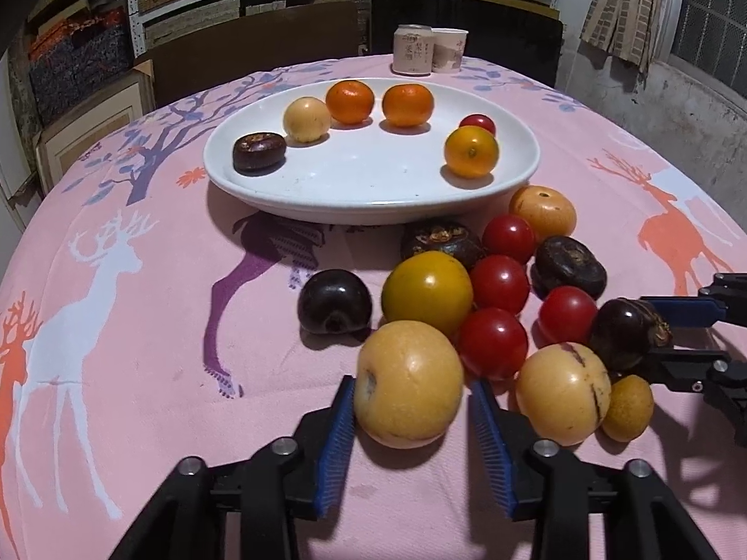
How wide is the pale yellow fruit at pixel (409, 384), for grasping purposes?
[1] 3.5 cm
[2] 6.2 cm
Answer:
1
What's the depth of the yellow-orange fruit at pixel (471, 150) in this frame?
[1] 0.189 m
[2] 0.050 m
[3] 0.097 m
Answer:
1
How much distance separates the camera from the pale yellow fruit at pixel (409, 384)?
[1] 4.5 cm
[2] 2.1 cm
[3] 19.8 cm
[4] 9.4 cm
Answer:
4
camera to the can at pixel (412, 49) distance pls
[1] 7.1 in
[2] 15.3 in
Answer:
2
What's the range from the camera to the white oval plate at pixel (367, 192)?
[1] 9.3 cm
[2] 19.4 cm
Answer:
2
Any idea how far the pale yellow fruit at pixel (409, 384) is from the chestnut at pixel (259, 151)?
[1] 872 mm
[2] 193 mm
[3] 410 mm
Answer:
2
